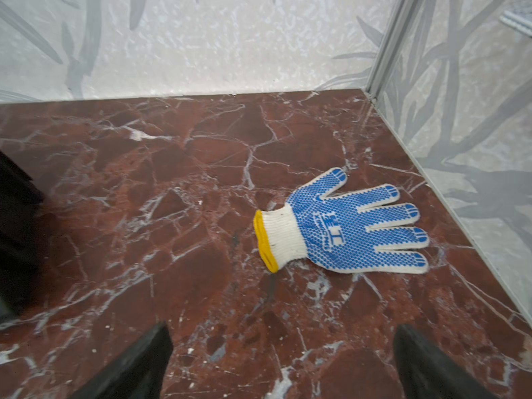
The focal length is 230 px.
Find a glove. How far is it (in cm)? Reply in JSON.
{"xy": [340, 231], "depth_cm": 28.6}
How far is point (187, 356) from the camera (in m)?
0.206
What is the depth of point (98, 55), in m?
0.387
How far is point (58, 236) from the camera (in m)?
0.259
